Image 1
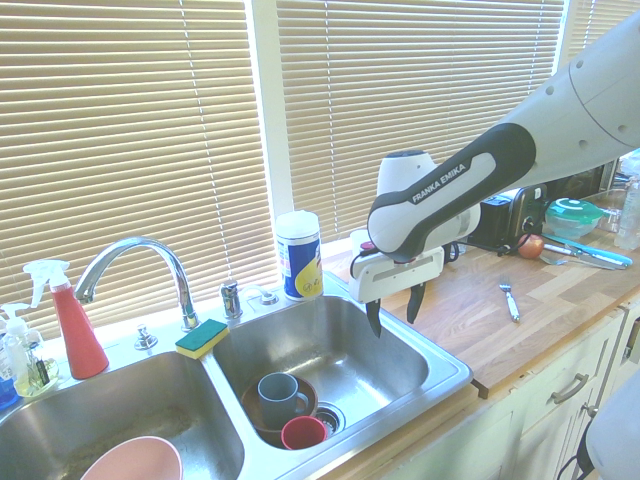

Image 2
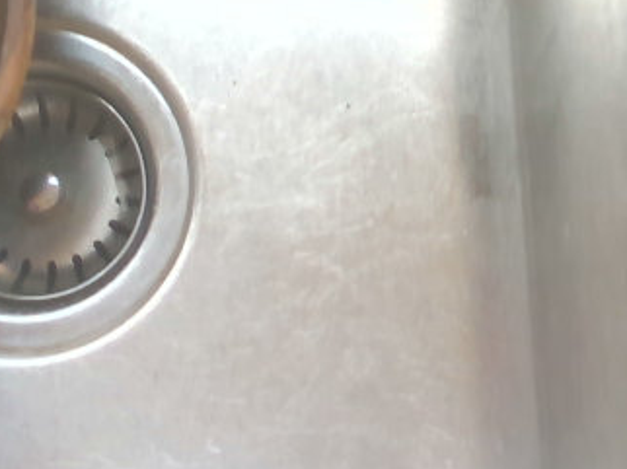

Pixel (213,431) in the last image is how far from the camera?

~0.400 m

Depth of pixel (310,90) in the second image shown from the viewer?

~0.401 m

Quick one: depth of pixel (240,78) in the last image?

~0.401 m

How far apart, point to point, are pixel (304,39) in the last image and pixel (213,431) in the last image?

~0.136 m

